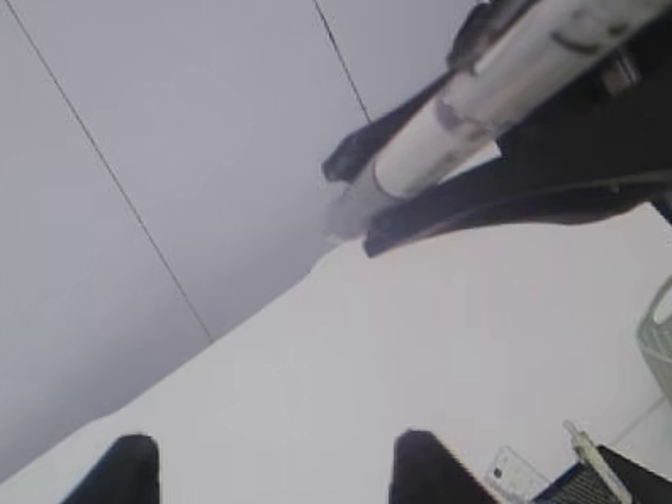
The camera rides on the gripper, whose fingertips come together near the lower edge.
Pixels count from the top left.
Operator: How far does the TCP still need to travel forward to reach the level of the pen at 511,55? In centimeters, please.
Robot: Roughly 3.0cm.
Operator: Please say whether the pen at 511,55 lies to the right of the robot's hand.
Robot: yes
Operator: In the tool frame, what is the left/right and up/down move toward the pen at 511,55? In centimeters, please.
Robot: Right: 3.6cm, up: 5.8cm.
